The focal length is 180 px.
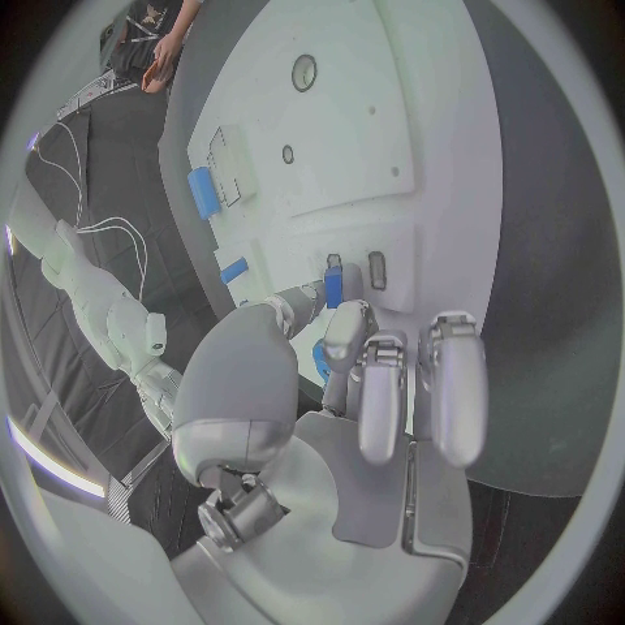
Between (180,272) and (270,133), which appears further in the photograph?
(180,272)

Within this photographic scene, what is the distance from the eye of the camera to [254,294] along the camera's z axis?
0.265 metres

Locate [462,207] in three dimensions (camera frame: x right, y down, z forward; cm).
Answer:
(8.1, -4.7, 7.1)

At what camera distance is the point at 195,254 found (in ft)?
1.543

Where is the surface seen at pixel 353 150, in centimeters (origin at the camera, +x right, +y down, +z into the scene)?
(2.3, -7.9, 8.8)

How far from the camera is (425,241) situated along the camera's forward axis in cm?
9.4

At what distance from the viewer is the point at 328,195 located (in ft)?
0.376

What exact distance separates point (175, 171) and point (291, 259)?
1.402 feet

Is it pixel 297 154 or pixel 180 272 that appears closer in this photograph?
pixel 297 154

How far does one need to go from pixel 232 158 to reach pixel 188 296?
1164mm

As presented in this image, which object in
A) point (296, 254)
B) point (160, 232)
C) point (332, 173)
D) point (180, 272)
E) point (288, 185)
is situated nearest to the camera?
point (332, 173)

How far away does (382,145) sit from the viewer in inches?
3.04

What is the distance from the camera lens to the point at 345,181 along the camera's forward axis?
0.333ft

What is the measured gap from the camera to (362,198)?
10.1 cm

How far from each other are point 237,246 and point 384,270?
203mm

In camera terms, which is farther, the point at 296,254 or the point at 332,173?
the point at 296,254

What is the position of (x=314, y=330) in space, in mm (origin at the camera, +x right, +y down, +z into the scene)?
(-1, 16, 228)

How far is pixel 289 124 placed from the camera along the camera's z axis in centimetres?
10.3

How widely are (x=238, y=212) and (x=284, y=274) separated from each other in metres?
0.094

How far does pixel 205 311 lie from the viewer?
1163 millimetres

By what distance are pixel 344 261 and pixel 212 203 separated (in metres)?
0.217

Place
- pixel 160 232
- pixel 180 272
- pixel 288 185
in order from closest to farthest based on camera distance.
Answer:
pixel 288 185
pixel 160 232
pixel 180 272

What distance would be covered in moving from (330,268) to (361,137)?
7.8 cm
